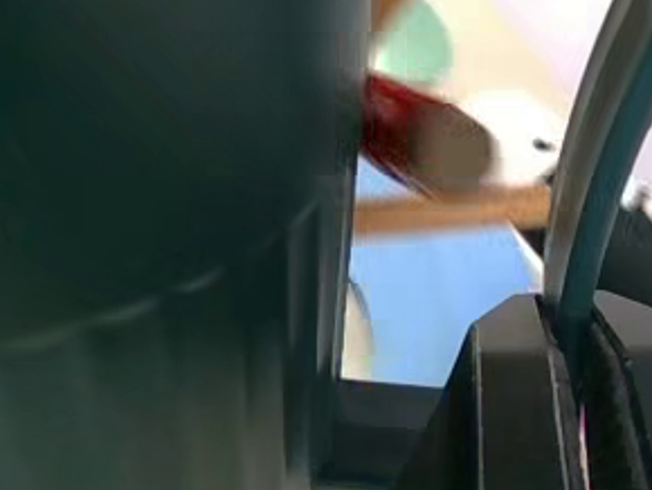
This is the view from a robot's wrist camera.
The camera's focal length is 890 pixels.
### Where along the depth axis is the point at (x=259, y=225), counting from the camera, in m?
The point at (x=259, y=225) has a depth from the camera of 0.074 m.

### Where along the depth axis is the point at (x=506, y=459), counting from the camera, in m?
The point at (x=506, y=459) has a depth from the camera of 0.064 m.

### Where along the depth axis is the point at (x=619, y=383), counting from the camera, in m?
The point at (x=619, y=383) has a depth from the camera of 0.071 m.

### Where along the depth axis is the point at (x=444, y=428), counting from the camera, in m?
The point at (x=444, y=428) has a depth from the camera of 0.071 m.

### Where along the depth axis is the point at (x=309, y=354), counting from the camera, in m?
The point at (x=309, y=354) has a depth from the camera of 0.087 m.

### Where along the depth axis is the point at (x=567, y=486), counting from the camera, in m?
The point at (x=567, y=486) has a depth from the camera of 0.062 m.

